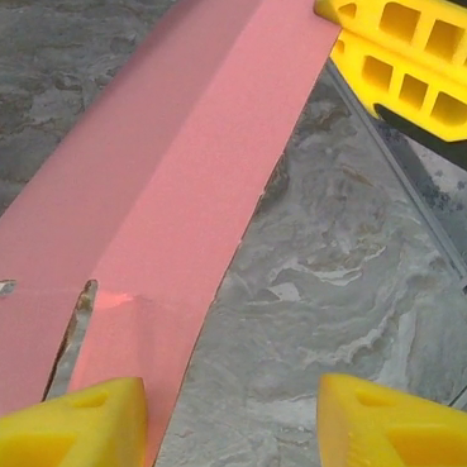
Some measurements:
To bring the tool in line with the paper box at (179, 177), nudge it left.
The gripper, to aim squarely at the paper box at (179, 177), must move in the image up.
The gripper's remaining advance to be level with the paper box at (179, 177) is four centimetres.
